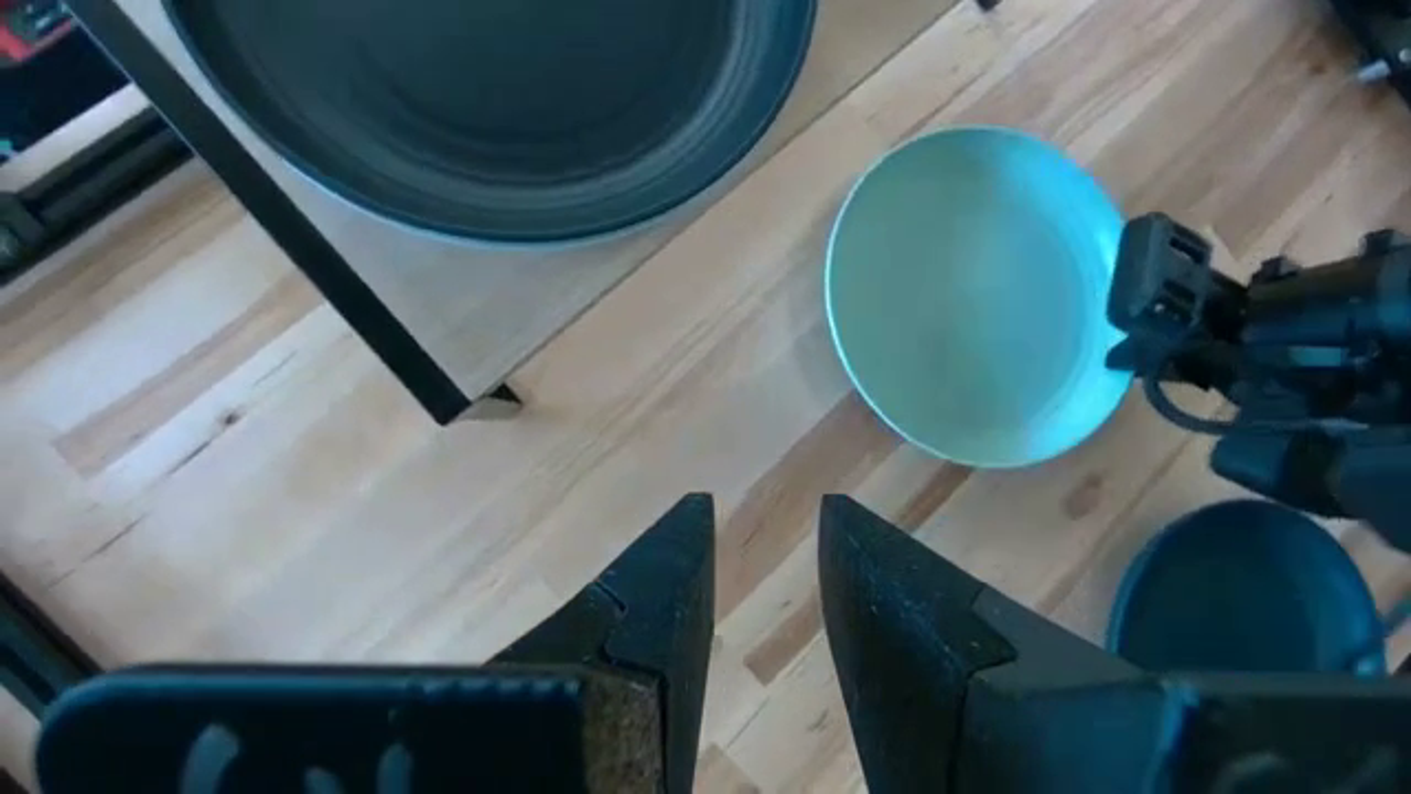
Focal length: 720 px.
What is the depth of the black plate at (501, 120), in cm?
20.4
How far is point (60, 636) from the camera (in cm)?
32.8
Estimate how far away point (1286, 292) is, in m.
0.320
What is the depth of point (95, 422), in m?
0.340
